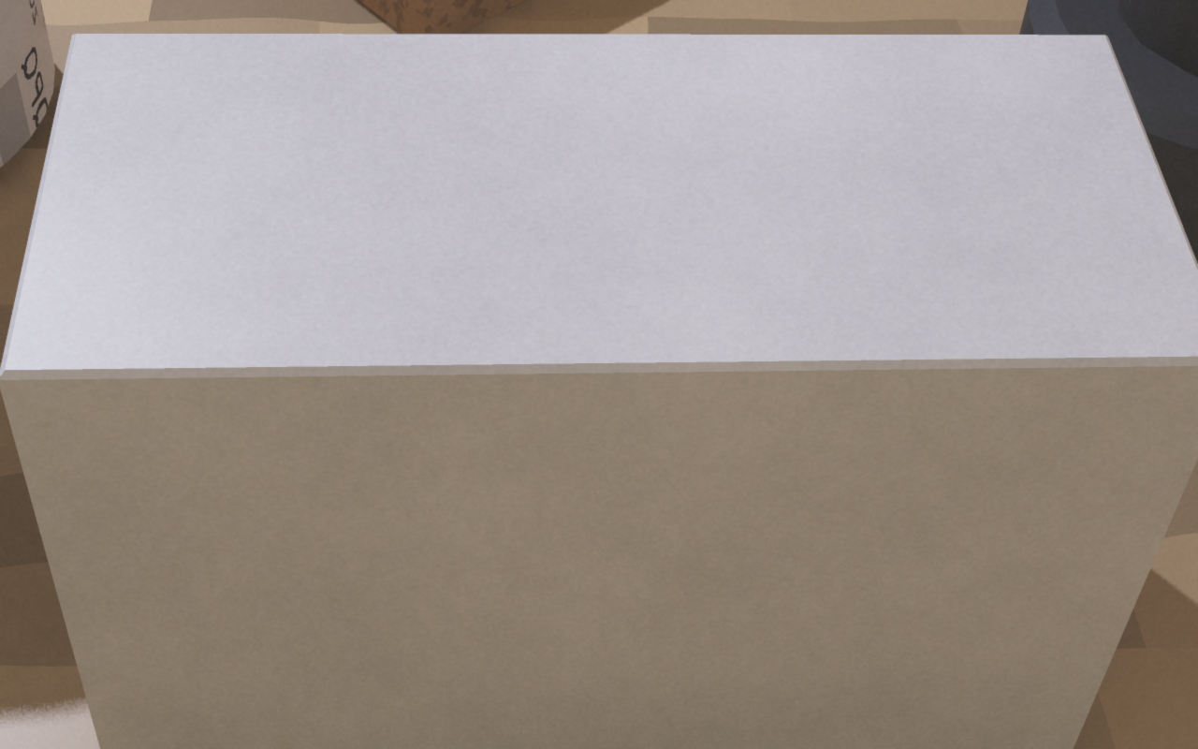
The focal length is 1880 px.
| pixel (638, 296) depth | 22.4 centimetres |
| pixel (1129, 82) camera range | 34.4 centimetres |
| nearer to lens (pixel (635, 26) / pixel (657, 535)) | Pixel (657, 535) |
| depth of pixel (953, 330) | 22.2 centimetres |
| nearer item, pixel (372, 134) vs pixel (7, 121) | Pixel (372, 134) |
